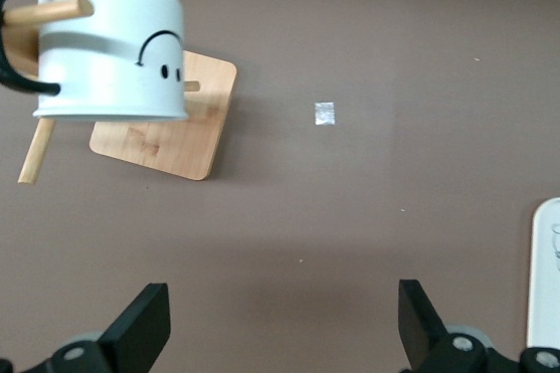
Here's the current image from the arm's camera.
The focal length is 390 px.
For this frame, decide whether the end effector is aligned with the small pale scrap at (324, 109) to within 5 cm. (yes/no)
no
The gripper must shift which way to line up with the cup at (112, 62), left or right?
left
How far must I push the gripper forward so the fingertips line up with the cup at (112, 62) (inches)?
3.0 in
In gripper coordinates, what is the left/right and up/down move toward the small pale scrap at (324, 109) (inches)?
right by 1.1 in, up by 3.0 in
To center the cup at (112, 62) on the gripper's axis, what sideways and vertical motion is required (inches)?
left by 4.3 in, up by 4.1 in
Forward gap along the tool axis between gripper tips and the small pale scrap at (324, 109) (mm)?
360 mm
